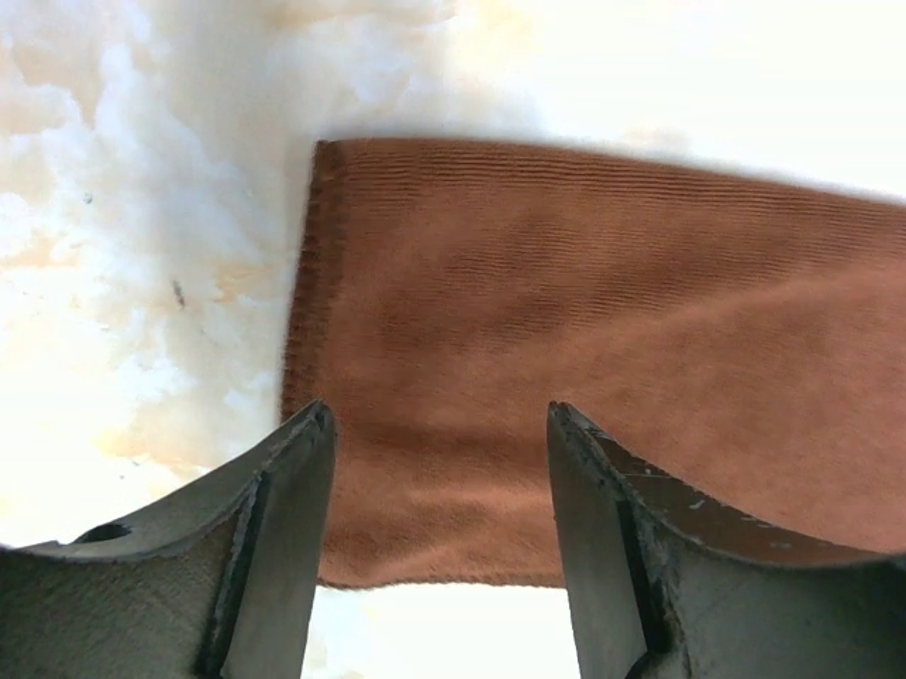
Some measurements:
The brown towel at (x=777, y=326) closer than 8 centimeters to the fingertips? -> No
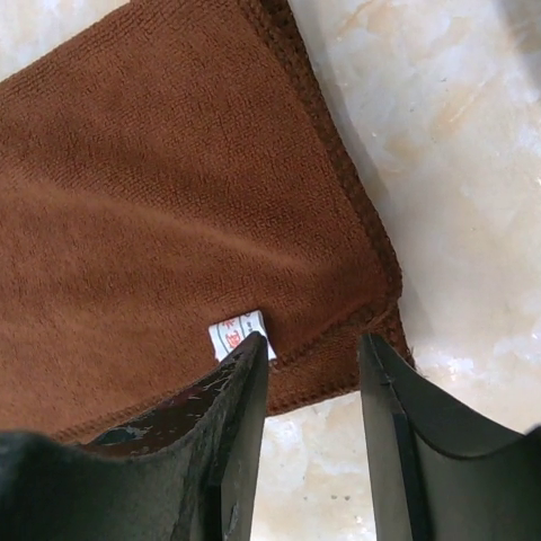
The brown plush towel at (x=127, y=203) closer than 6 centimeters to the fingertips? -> No
